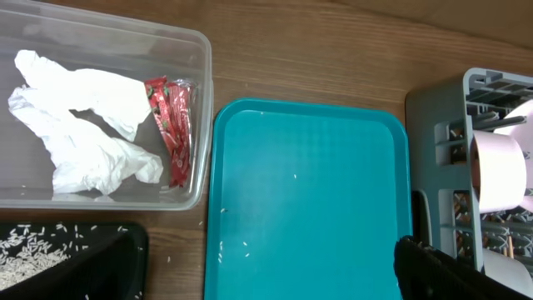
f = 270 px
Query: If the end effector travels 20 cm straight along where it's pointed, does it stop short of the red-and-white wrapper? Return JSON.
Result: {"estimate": true}
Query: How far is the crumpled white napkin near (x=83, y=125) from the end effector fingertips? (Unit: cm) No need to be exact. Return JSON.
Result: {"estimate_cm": 31}
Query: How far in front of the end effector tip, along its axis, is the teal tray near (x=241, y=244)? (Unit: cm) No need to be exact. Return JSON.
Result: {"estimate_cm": 20}
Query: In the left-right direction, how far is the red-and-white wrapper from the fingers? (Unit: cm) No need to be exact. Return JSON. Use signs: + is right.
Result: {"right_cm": -12}
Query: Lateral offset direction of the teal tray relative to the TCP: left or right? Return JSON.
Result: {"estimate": "left"}
